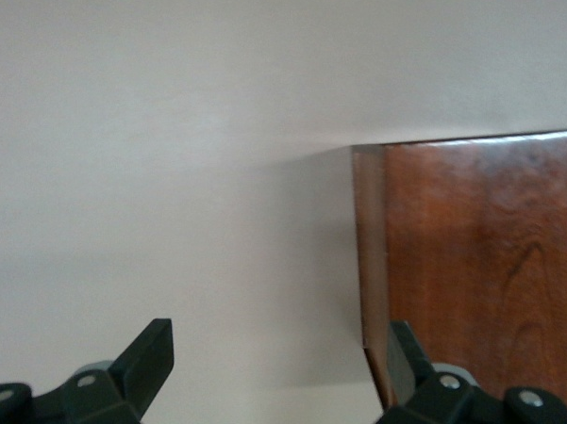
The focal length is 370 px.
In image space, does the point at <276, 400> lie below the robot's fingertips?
yes
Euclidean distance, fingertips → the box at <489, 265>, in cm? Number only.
30.1
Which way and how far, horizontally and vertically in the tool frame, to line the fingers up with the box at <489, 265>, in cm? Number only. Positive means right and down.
(20.6, 2.4)
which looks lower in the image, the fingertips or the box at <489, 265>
the fingertips
